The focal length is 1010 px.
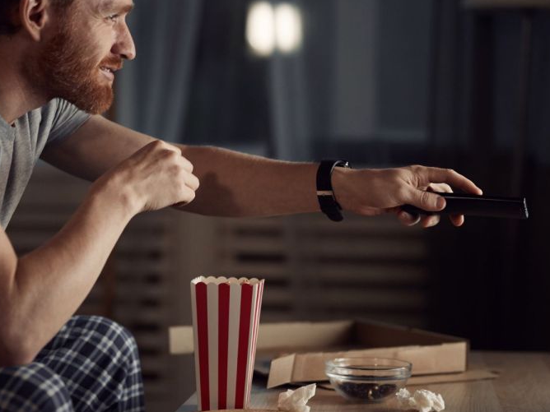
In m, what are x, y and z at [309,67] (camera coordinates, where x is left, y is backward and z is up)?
(-0.10, -2.94, 0.40)

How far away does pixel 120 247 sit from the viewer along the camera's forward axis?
3015 millimetres

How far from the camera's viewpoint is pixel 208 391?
1220 mm

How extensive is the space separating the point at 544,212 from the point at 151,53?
122 centimetres

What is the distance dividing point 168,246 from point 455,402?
175 cm

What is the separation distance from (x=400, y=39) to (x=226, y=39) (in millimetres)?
515

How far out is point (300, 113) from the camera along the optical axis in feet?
9.68

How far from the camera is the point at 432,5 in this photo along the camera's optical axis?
113 inches

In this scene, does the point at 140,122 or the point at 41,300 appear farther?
the point at 140,122

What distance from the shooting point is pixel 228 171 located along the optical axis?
62.6 inches

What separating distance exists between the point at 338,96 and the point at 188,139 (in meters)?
0.47

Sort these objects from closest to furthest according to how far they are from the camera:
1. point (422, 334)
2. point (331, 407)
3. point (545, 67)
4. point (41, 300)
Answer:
point (41, 300) < point (331, 407) < point (422, 334) < point (545, 67)

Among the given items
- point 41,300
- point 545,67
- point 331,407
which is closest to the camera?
point 41,300

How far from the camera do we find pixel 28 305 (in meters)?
1.06

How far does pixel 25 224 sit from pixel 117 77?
525 millimetres

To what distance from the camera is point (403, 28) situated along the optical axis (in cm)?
291

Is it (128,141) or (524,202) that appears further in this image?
(128,141)

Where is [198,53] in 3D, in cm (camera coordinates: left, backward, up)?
(23, -304, 46)

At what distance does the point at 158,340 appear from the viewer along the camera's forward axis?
2.98 meters

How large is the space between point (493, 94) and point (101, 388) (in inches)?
71.1

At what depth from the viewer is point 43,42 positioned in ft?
4.42

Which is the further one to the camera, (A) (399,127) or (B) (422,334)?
(A) (399,127)

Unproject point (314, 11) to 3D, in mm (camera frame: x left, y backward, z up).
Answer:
(-113, -2927, 561)
